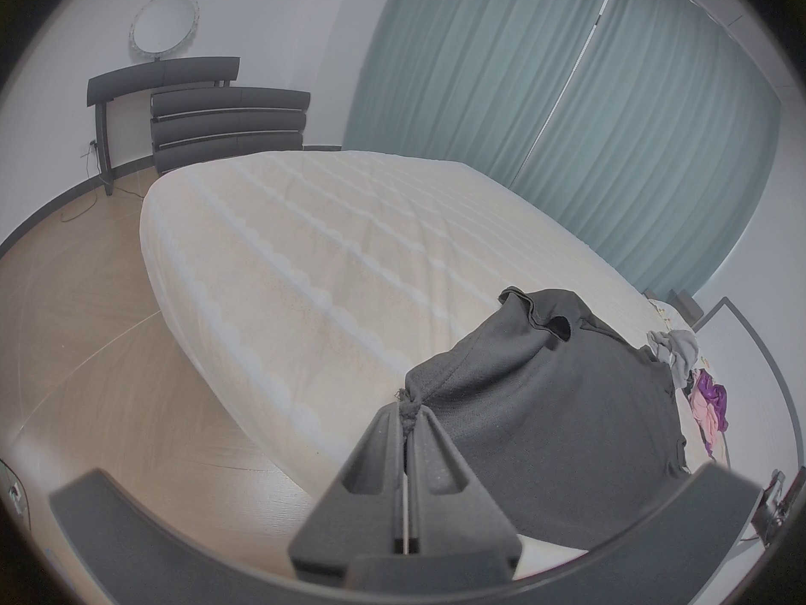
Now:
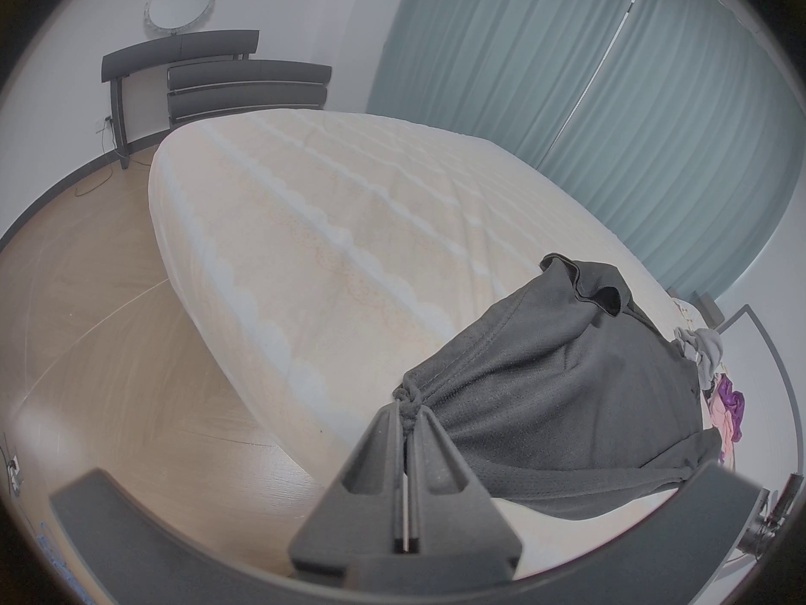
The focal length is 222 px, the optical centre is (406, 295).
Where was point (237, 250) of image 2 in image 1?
[239, 315]
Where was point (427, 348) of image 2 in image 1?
[392, 386]
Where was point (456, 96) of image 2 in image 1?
[430, 119]
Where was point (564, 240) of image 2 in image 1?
[528, 265]
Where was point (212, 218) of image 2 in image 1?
[213, 283]
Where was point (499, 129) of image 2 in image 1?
[473, 150]
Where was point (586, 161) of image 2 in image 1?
[556, 176]
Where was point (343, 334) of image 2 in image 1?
[329, 381]
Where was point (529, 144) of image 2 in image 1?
[501, 163]
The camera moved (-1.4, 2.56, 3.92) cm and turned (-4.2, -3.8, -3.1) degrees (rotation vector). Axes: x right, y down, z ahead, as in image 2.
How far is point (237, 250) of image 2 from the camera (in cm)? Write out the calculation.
Same point in image 1: (239, 315)
Lens distortion: too large to triangulate
Depth ≈ 11.7 cm
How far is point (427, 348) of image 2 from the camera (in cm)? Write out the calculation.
Same point in image 1: (392, 386)
Lens distortion: small
Without the rotation = (392, 386) rotated by (4.2, 3.8, 3.1) degrees = (403, 367)
Disparity in x = 403 − 427 = -24 px
Pixels from centre = 403 − 406 = -3 px
Depth = (focal length × move right − pixels from centre × move ahead) ÷ disparity = (222 × (-1.4) − (-3) × 3.92) ÷ (-24) = (-310.8 − (-11.76)) ÷ (-24) = -299.04 ÷ (-24) = 12.5 cm
